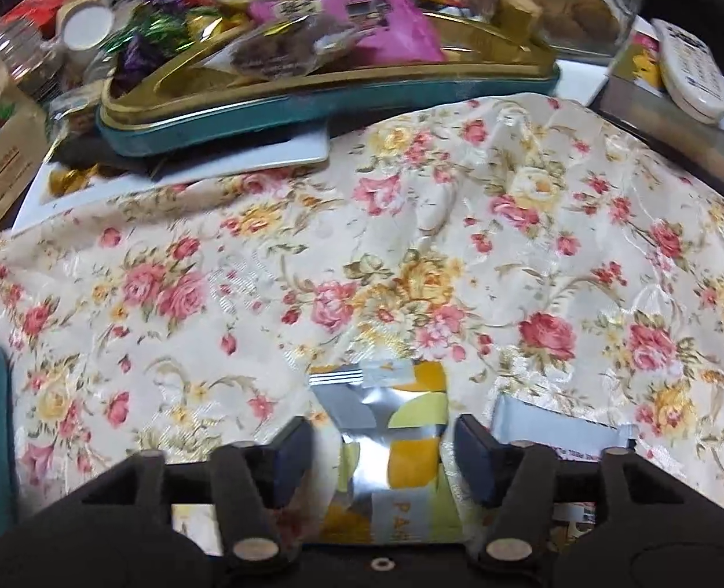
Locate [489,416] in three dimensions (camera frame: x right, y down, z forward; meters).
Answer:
(0.048, 0.046, 0.154)

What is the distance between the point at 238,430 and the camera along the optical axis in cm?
16.0

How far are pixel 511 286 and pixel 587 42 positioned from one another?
0.850 feet

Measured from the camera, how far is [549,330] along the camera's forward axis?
0.169 m

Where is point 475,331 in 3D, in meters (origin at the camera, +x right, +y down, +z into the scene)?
(0.046, 0.015, 0.171)

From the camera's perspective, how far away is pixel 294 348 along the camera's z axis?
6.93 inches

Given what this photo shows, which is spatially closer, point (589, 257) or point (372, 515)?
point (372, 515)

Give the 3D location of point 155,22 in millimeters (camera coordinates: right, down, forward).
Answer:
(-125, -164, 200)

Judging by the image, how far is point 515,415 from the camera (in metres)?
0.145

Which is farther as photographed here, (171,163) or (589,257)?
(171,163)

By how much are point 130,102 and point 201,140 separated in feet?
0.153

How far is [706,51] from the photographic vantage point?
0.705ft

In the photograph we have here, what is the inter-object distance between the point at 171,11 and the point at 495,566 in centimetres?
33.5

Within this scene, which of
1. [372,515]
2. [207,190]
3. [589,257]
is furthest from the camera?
[207,190]

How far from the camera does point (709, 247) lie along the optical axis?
185 mm

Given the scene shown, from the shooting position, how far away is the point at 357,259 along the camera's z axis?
196 mm

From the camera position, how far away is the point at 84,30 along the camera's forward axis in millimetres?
262

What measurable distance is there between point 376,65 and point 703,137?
0.212 meters

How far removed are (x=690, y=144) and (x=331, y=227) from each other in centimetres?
24.0

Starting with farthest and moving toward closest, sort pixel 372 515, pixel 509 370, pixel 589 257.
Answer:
pixel 589 257 > pixel 509 370 > pixel 372 515

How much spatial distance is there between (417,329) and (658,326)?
0.115 meters

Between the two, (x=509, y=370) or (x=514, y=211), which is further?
(x=514, y=211)

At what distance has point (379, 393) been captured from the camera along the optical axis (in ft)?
0.442
